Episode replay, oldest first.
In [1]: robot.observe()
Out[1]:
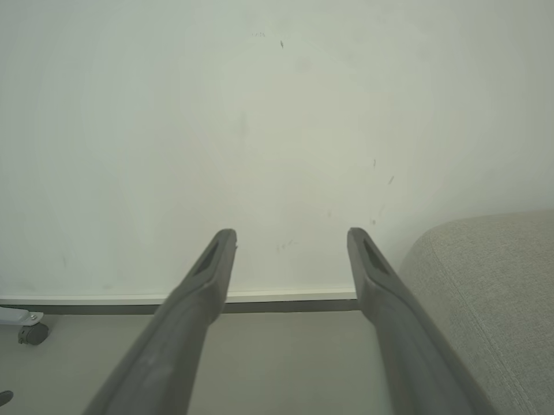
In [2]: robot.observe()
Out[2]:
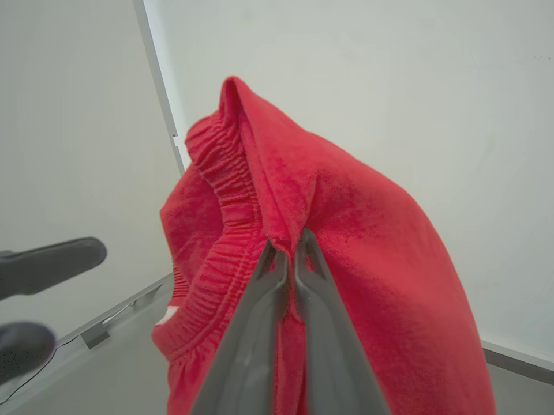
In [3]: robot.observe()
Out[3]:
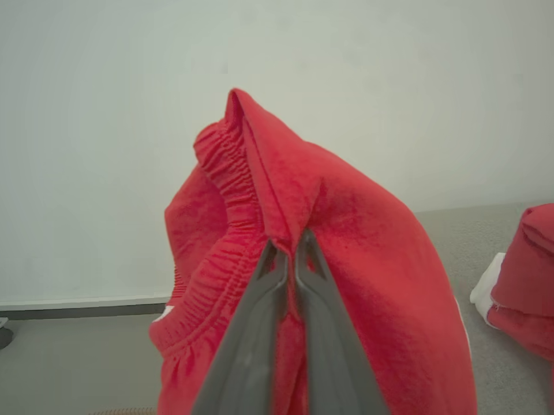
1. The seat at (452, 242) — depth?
0.361 meters
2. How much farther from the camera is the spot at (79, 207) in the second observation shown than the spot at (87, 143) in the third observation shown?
0.120 meters
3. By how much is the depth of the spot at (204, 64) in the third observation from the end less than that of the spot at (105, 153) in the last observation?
0.132 meters
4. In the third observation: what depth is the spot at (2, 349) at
0.766 meters
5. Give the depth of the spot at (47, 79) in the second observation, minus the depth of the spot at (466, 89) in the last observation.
0.170 meters
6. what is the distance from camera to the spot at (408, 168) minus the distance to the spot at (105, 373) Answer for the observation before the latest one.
-0.240 meters
